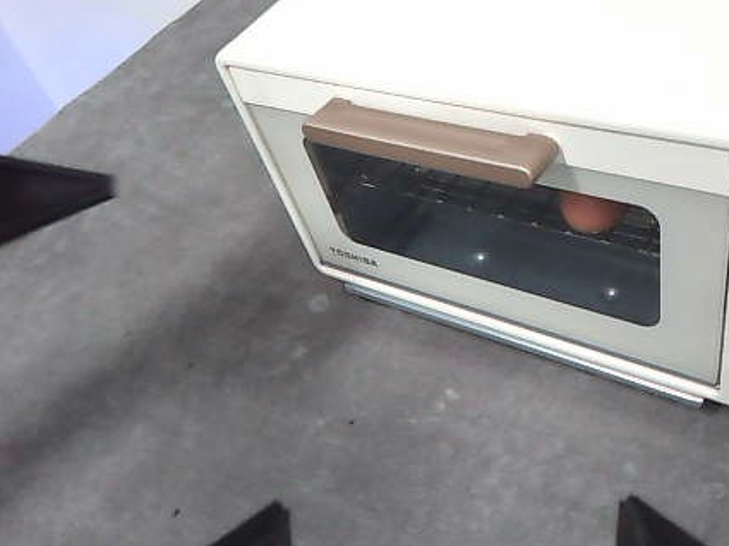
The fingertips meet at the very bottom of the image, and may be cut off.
distance, fingertips to the tan handle (cm) ... 26
